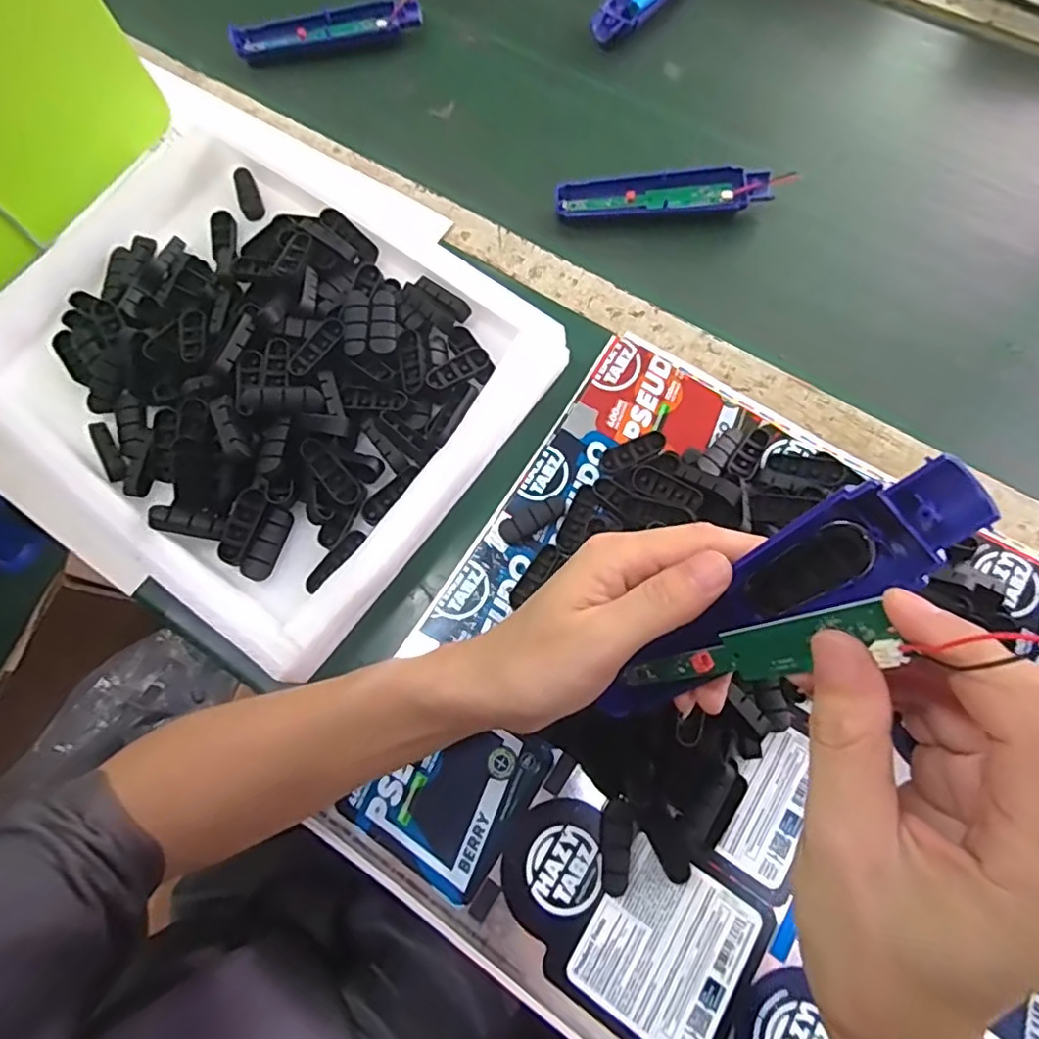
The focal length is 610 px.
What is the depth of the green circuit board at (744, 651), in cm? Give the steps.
Opposite edges: (616, 680), (902, 644)
Physical span ≈ 10.8 cm
Span in the image = sqrt((902 - 616)^2 + (680 - 644)^2) = 288 px
Distance from the camera = focal length * physical span / span in the image = 610 * 10.8 / 288 = 22.9 cm
